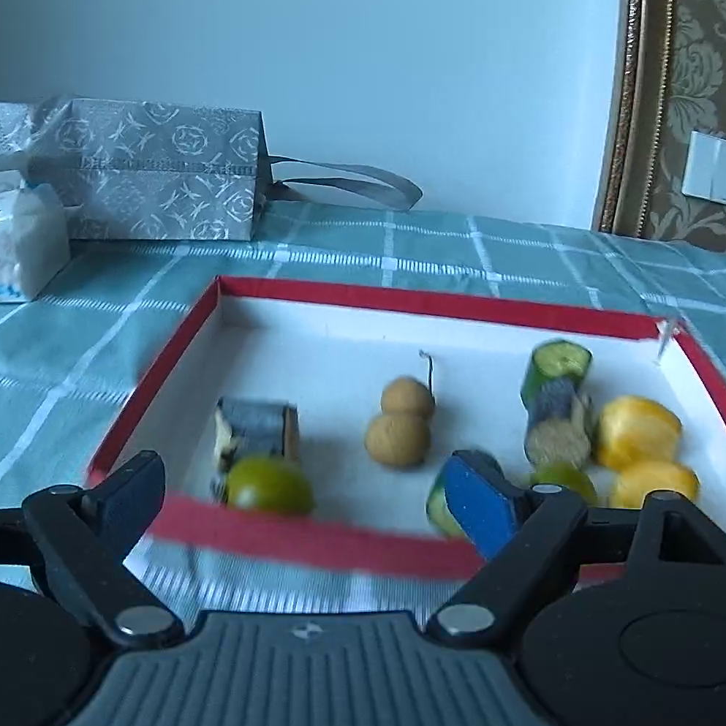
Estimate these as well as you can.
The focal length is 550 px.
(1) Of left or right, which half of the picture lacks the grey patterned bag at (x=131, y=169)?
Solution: right
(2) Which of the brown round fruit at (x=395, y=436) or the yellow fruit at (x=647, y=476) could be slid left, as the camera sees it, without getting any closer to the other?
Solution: the brown round fruit
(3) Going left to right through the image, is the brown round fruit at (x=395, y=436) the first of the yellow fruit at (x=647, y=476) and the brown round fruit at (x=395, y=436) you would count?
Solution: yes
